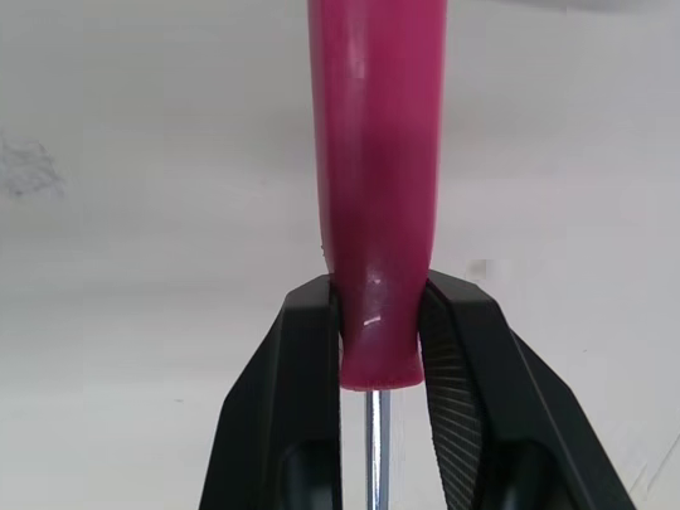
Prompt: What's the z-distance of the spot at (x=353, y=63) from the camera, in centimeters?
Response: 7.5 centimeters, roughly.

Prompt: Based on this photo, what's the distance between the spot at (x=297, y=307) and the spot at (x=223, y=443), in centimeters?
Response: roughly 2.4 centimeters

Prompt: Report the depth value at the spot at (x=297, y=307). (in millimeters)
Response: Around 79 millimeters.

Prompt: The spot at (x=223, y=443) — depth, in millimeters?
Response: Depth: 62 millimeters.

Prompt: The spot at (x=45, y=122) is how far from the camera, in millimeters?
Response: The camera is 161 millimeters from the spot at (x=45, y=122).

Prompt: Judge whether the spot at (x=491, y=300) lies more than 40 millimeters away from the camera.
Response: Yes.

